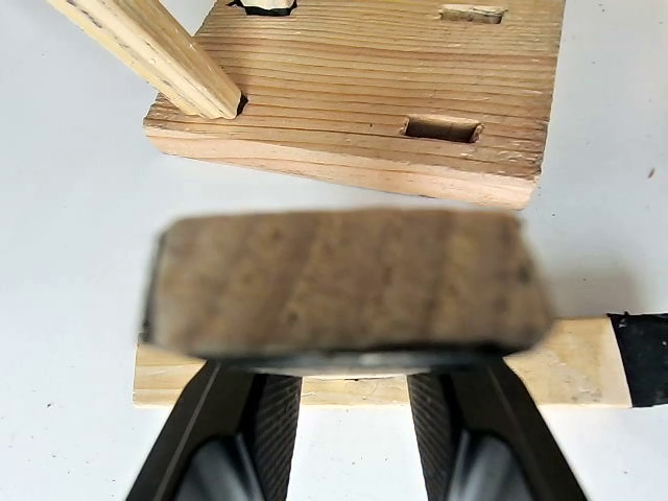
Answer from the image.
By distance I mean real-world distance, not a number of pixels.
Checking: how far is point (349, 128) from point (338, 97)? About 23 mm
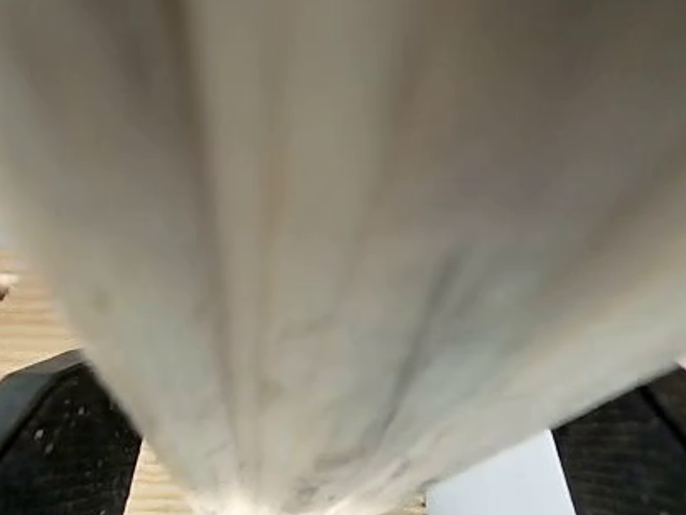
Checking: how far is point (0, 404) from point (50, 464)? About 10 mm
